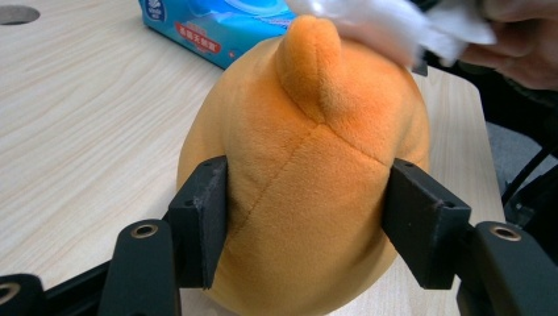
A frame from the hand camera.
depth of point (34, 190) Its depth is about 17.7 cm.
Using depth, how far is point (303, 266) from point (61, 140)? The distance is about 21.0 cm.
Point (177, 12) vs point (380, 42): is the first one farther from the camera? Answer yes or no. yes
Judging from the image, how far is point (391, 33) from point (34, 190)? Estimated: 21.6 cm.
Estimate the distance from the camera to point (94, 196). Estimated at 18.1 cm.
Tell me if point (61, 140) is farther away than point (391, 33). Answer yes or no. yes
